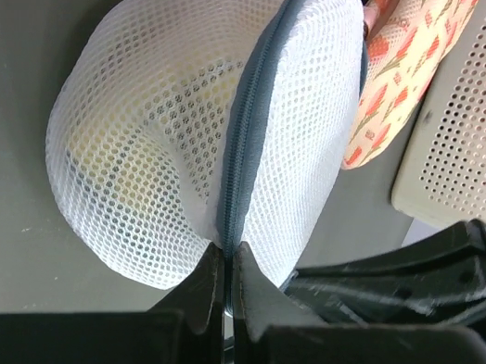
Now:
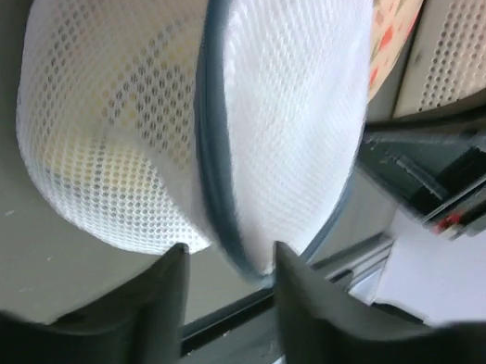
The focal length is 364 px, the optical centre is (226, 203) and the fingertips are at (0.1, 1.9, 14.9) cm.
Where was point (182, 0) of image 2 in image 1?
[237, 43]
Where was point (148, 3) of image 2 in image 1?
[207, 41]
